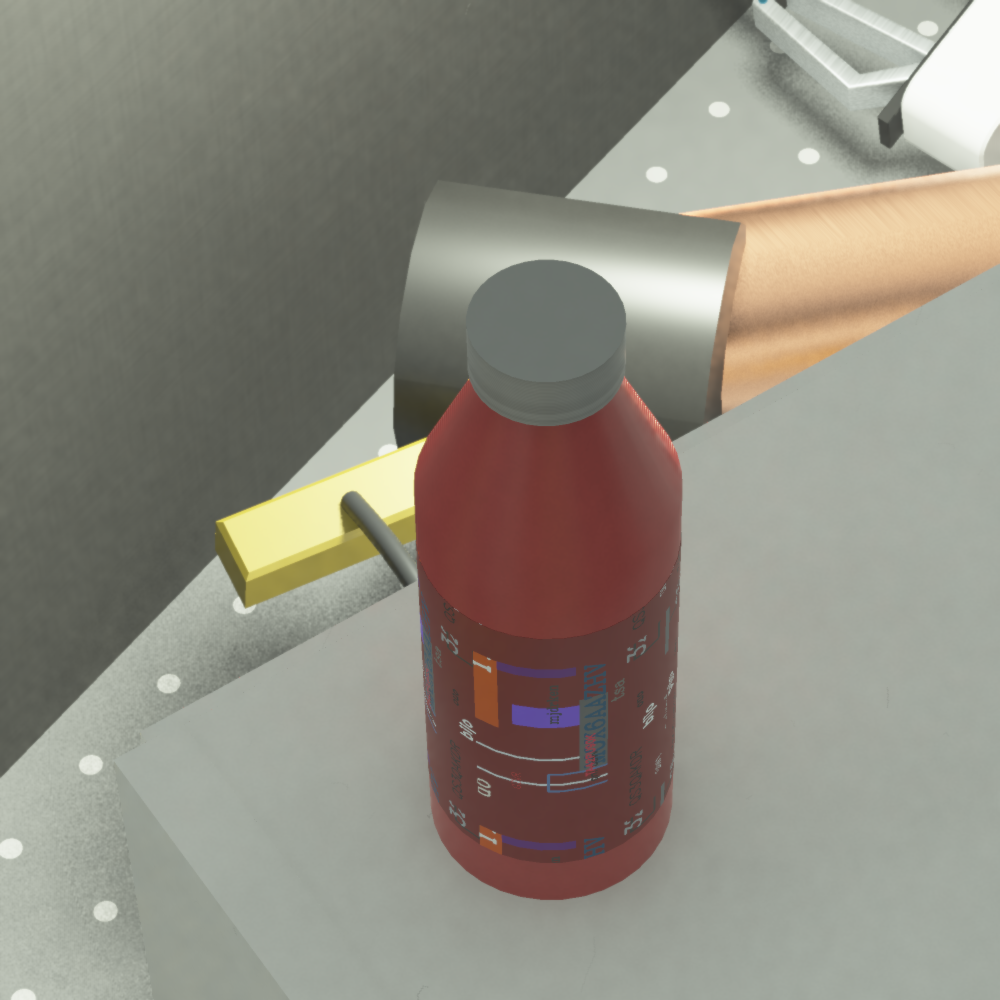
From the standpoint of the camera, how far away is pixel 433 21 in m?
1.623

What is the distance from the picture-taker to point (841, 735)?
0.881 metres

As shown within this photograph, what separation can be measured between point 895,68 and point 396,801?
0.879m

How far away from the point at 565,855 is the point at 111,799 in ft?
2.619

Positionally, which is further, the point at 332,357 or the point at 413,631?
the point at 332,357

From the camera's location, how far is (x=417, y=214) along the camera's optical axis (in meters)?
1.697

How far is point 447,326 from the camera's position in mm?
1369

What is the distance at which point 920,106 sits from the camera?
5.494 ft

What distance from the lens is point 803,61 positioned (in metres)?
1.715

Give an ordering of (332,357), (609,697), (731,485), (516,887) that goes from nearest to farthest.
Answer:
1. (609,697)
2. (516,887)
3. (731,485)
4. (332,357)

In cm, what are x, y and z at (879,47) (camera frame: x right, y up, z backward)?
(16.3, 19.5, -171.4)

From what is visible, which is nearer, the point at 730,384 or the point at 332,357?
the point at 730,384

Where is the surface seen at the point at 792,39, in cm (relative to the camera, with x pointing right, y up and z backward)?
(12.5, 19.7, -170.6)

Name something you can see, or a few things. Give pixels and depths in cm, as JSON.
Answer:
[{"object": "bottle", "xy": [549, 594], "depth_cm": 76.8}]

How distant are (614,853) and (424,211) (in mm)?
568

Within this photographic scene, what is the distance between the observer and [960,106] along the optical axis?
1667 millimetres

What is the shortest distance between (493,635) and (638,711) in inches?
1.76

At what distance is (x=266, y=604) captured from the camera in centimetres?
167.9
